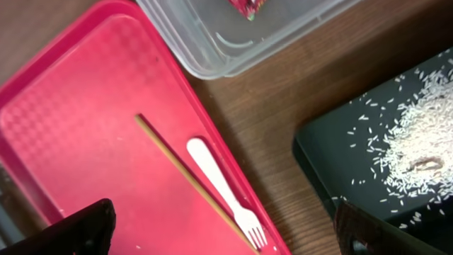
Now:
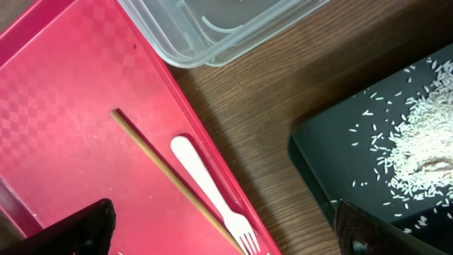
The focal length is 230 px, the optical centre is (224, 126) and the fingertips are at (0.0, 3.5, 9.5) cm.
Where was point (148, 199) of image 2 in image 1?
[164, 196]
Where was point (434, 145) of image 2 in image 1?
[424, 146]
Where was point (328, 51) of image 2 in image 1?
[327, 63]
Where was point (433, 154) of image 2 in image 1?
[423, 154]
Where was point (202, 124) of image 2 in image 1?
[215, 127]
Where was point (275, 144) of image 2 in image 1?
[281, 146]
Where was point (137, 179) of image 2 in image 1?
[156, 177]
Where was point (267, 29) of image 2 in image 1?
[275, 47]
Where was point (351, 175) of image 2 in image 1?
[350, 174]
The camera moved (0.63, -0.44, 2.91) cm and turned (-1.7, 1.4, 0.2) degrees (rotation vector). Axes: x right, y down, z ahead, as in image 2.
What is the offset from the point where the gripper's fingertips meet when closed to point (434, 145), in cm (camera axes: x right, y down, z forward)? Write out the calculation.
Same point in image 1: (424, 146)
Lens distortion: small
Corrected for the turn = (424, 146) rotated by (1.7, -1.4, -0.2) degrees = (414, 138)
Shift in x = 414 − 434 = -20 px
Pixels from centre = 414 − 224 = 190 px
Depth = (focal length × move right − pixels from centre × move ahead) ÷ shift = (230 × 0.63 − 190 × 2.91) ÷ (-20) = (144.9 − 552.9) ÷ (-20) = -408 ÷ (-20) = 20.4 cm
Right of the camera ≈ 18.9 cm
Down from the camera ≈ 1.7 cm
From the fingertips = (right, down, depth) − fingertips = (18.9, 1.7, 20.4) − (0.0, 3.5, 9.5) = (18.9, -1.8, 10.9) cm
Would the fingertips close on that exact spot? no
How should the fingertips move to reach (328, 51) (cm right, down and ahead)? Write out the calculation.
Same point in image 1: (327, 63)
Lens distortion: small
Corrected for the turn = (327, 63) rotated by (1.7, -1.4, -0.2) degrees = (321, 56)
Shift in x = 321 − 328 = -7 px, too small to triangulate
Depth ≈ 20.7 cm
Right of the camera ≈ 9.5 cm
Down from the camera ≈ -6.9 cm
From the fingertips = (right, down, depth) − fingertips = (9.5, -6.9, 20.7) − (0.0, 3.5, 9.5) = (9.5, -10.4, 11.2) cm
Would the fingertips close on that exact spot? no
